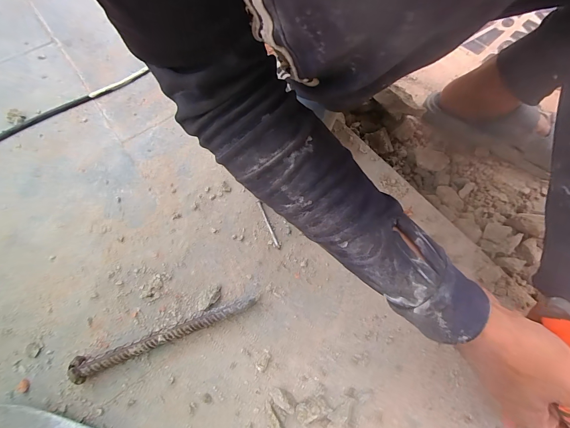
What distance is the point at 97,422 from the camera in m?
0.29

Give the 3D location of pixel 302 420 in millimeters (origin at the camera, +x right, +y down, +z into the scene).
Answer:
(17, 202, 288)

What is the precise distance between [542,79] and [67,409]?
2.163 feet

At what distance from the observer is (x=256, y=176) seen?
7.77 inches

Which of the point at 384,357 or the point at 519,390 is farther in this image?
the point at 384,357

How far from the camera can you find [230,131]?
18.9 cm

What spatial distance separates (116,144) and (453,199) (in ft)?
1.64

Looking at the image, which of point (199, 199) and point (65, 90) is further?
point (65, 90)

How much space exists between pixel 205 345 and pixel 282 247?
14.3cm

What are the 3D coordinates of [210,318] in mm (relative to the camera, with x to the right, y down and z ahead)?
(-82, 116, 324)

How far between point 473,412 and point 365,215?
26.1 centimetres

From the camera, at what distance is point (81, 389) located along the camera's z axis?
12.05 inches

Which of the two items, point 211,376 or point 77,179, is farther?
point 77,179

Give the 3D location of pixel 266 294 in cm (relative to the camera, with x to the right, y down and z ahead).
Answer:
(-2.2, 9.5, 35.0)

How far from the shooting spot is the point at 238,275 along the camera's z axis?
360 millimetres

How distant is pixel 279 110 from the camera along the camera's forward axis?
0.20 m

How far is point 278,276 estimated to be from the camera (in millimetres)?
358

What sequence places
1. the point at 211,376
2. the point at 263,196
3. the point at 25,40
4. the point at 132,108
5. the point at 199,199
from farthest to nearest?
the point at 25,40
the point at 132,108
the point at 199,199
the point at 211,376
the point at 263,196

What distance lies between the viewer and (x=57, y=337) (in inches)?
12.96

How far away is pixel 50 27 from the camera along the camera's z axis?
56.4cm

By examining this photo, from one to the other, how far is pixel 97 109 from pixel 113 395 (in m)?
0.41

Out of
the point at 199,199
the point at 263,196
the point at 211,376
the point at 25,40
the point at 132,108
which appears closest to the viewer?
the point at 263,196

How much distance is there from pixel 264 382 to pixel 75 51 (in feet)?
2.11
